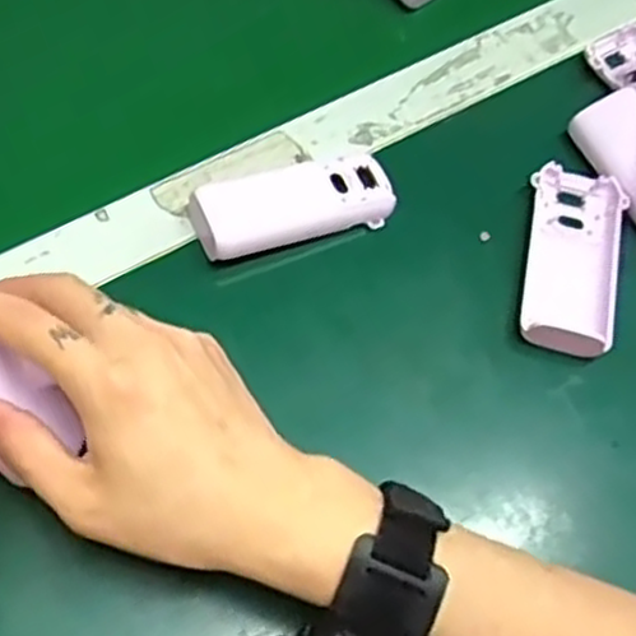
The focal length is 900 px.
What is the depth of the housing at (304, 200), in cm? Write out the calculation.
Edge pixels: (194, 226), (391, 183)
True size ≈ 10.7 cm
Size in the image = √((391 - 194)² + (226 - 183)²) = 202 px
Distance from the camera = focal length × true size / size in the image = 900 × 10.7 / 202 = 47.7 cm
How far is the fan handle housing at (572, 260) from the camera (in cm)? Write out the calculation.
Edge pixels: (582, 174), (562, 354)
True size ≈ 9.3 cm
Size in the image = √((582 - 562)² + (354 - 174)²) = 181 px
Distance from the camera = focal length × true size / size in the image = 900 × 9.3 / 181 = 46.2 cm
